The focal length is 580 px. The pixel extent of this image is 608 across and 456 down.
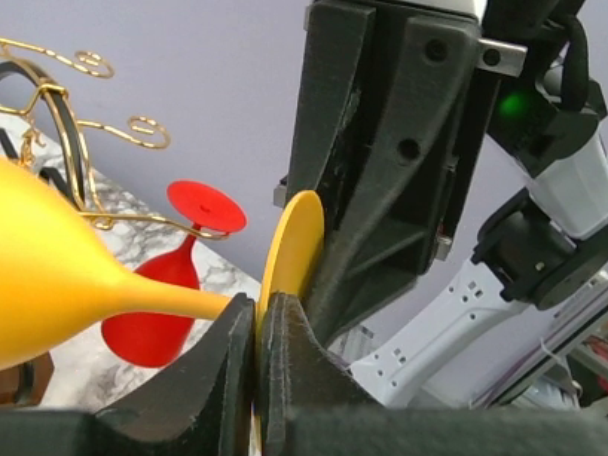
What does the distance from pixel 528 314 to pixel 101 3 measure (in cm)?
78.9

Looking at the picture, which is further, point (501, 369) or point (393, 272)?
point (501, 369)

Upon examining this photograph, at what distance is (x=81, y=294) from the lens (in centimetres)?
14.3

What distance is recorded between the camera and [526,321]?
35.68 inches

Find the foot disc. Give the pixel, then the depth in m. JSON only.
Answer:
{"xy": [295, 244], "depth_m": 0.169}

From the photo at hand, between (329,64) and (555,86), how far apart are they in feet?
0.562

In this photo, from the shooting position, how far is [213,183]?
91.5 cm

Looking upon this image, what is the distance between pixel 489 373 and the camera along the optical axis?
3.152 ft

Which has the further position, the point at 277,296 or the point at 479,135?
the point at 479,135

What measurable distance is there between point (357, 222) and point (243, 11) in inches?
26.68

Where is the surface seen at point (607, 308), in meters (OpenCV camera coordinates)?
(0.426, 0.113, 0.823)

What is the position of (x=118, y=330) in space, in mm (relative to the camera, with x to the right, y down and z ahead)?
(-174, 96, 540)

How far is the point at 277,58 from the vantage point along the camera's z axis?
0.807 metres

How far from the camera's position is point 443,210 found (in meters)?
0.223

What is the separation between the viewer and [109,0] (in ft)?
2.736

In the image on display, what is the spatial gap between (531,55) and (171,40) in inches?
25.43

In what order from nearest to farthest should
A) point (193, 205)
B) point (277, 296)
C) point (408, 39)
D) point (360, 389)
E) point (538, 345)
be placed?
point (360, 389)
point (277, 296)
point (408, 39)
point (193, 205)
point (538, 345)

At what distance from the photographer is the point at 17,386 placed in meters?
0.555

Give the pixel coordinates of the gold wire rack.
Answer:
(27,115)
